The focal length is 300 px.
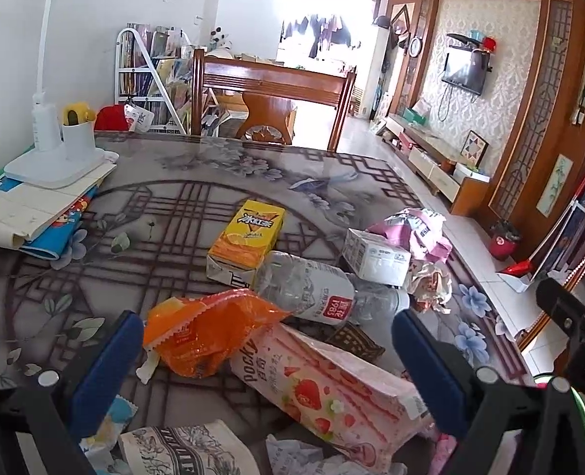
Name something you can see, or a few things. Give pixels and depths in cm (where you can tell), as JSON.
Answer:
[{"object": "white box", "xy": [377, 255], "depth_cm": 30.1}, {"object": "printed paper cup", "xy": [191, 462]}, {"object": "crumpled white paper", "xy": [322, 472], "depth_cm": 14.5}, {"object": "table", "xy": [23, 272], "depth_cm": 25.5}, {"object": "white desk lamp", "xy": [48, 139], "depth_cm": 39.0}, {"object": "crushed clear bottle", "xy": [310, 287]}]

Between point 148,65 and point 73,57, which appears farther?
point 148,65

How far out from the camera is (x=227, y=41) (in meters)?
2.971

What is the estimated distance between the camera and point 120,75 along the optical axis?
85.5cm

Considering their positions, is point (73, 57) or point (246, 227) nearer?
point (246, 227)

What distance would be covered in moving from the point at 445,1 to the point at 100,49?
4031mm

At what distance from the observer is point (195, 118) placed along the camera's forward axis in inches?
27.11

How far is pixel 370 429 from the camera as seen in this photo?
0.151m

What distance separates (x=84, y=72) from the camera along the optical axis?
0.648 m

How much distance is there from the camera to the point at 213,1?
235.7cm

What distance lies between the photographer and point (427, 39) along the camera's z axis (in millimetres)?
3095

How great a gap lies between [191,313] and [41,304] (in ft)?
0.700

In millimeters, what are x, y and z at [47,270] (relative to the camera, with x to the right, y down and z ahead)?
(-286, 42, 271)

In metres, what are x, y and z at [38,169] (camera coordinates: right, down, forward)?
(-0.425, -0.111, 0.369)

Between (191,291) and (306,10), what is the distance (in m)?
5.129

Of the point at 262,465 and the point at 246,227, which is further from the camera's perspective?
the point at 246,227

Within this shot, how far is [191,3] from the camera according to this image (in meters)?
1.643

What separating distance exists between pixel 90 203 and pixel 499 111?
309.0cm
